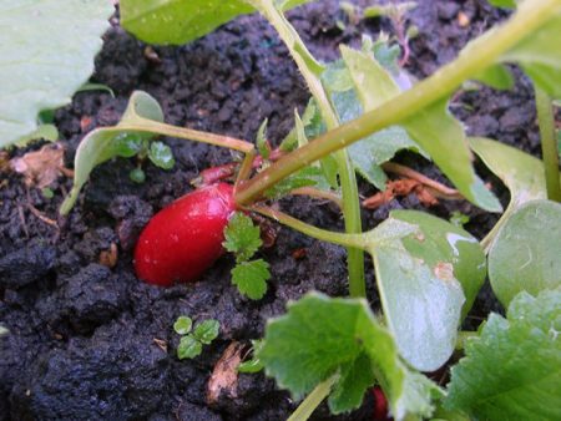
Q1. Which is more close to camera, the green leaf seen at (423, 127) or the green stem seen at (186, 133)?
A1. The green leaf is in front.

Q2. Please tell me the depth of the small weed seedling seen at (195, 335) as seen from the camera.
A2. The depth is 259 mm.

Q3. Which one is deeper in the image, pixel (526, 11) or the twig on soil seen at (424, 181)?
A3. The twig on soil seen at (424, 181).

Q4. What is the depth value of the red radish seen at (185, 237)?
A4. Somewhere near 264 mm.

Q5. How far is pixel (166, 187) from where the picture was taken?
A5. Estimated at 285 mm.

Q6. What distance is pixel (367, 62) from the camera at?
A6. Depth: 222 mm.

Q7. Give me the range from the camera to pixel (443, 335).
A7. It's roughly 228 mm from the lens.

